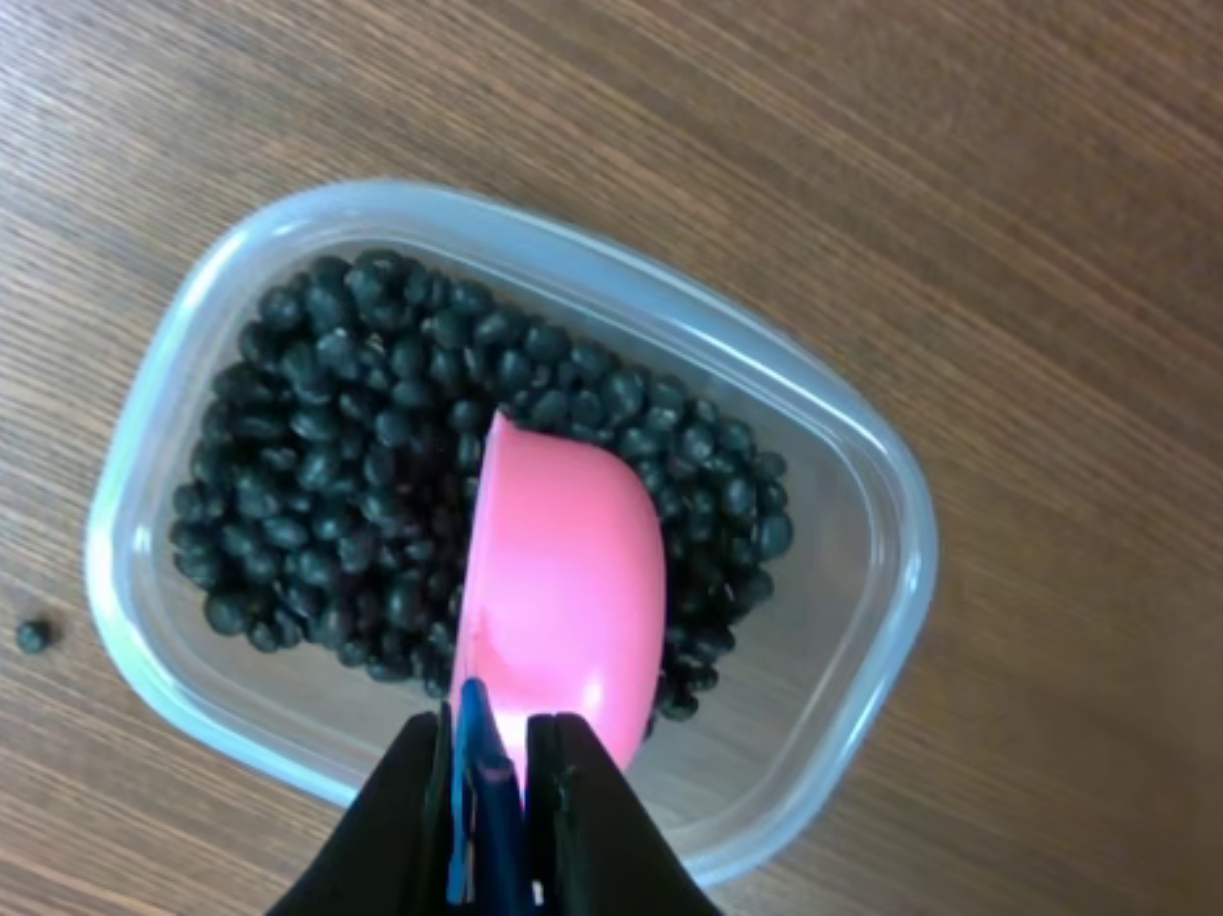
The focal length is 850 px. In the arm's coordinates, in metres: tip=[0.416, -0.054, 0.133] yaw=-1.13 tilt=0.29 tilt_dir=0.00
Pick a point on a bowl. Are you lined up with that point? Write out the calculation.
Bowl: pixel (518, 250)
Going straight down, the gripper lands at: (445, 522)
Offset right in the picture ~ 0.012 m
Offset up in the picture ~ 0.058 m
Picture right, in the arm's axes = (cos(yaw), sin(yaw)) = (cos(-1.13), sin(-1.13)) = (0.427, -0.904)
Picture up, in the arm's axes = (-sin(yaw), cos(yaw)) = (0.904, 0.427)
Move = offset right * picture right + offset up * picture up = 0.012 * (0.427, -0.904) + 0.058 * (0.904, 0.427) = (0.058, 0.014) m
Target = tip + move = (0.416, -0.054) + (0.058, 0.014) = (0.474, -0.040) m
Distance to move = sqrt(0.058**2 + 0.014**2) = 0.060 m
Lined up (within 0.02 m)? 0.060 >= 0.02, so no
